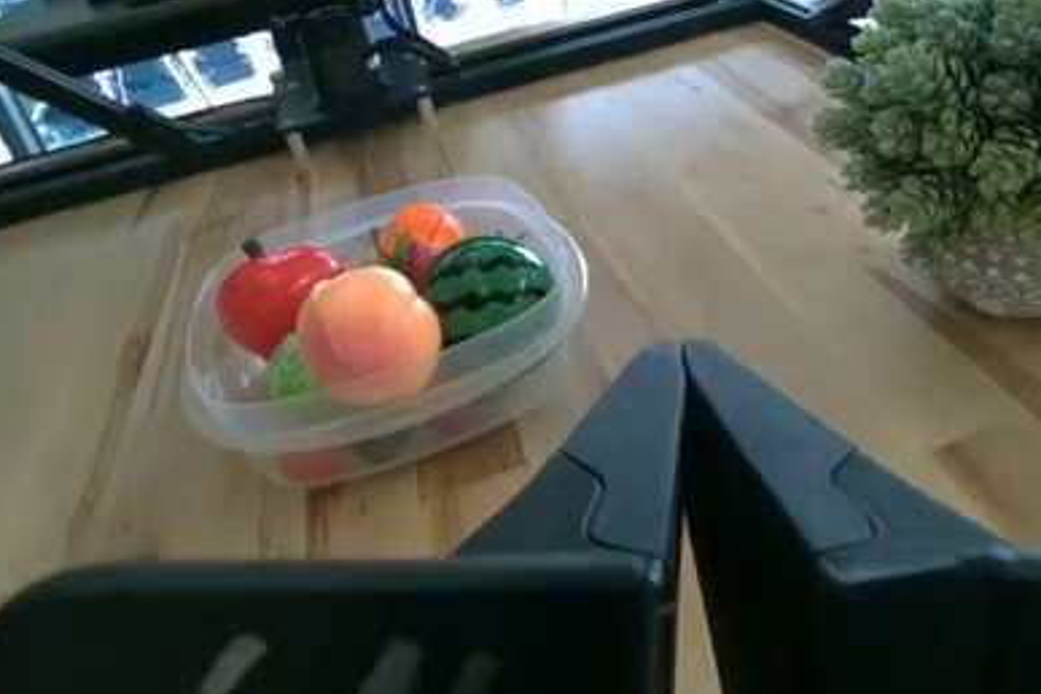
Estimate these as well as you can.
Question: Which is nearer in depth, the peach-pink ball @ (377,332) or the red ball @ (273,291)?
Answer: the peach-pink ball

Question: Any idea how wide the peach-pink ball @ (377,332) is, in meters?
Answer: 0.051 m

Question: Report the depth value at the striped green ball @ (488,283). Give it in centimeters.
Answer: 36.3 cm

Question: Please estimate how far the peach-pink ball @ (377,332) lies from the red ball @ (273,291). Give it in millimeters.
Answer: 88 mm

